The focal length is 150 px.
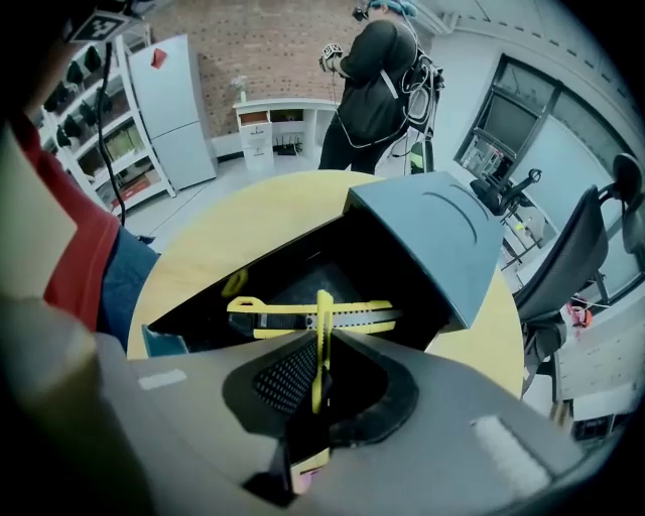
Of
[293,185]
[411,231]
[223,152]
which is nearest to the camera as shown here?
[411,231]

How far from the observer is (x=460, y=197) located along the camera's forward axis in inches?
6.72

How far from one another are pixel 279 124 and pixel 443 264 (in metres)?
2.325

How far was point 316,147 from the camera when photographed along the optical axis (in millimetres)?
1957

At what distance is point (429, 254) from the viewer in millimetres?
111

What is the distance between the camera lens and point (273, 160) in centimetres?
160.2

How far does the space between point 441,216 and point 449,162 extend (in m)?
3.075

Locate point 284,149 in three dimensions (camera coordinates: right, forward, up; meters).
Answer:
(-0.581, 1.898, 1.528)

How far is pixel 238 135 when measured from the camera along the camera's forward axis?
153.4cm

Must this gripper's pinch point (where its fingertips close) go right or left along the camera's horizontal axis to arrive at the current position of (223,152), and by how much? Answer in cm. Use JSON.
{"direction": "left", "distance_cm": 139.1}

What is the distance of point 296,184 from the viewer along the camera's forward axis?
23.4cm

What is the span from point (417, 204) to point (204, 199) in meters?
1.800

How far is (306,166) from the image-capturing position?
1.722 meters

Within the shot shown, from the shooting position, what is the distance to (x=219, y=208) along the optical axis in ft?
0.623

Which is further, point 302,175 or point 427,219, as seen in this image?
point 302,175

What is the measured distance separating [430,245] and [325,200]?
0.526 ft

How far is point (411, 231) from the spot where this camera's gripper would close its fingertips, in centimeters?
11.1

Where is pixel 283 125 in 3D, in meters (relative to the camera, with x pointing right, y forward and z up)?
(-0.539, 1.591, 1.699)

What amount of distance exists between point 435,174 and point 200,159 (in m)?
1.961

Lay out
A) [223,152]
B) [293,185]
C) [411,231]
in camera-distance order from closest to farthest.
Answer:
[411,231], [293,185], [223,152]

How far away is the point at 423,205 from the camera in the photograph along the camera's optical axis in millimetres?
142

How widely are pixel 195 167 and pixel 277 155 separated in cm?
106.9

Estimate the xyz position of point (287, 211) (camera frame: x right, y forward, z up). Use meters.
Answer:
(-0.052, 0.203, 0.061)

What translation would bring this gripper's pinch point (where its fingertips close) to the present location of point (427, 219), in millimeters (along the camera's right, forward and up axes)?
(109, 25, 89)

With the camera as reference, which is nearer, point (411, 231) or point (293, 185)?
point (411, 231)
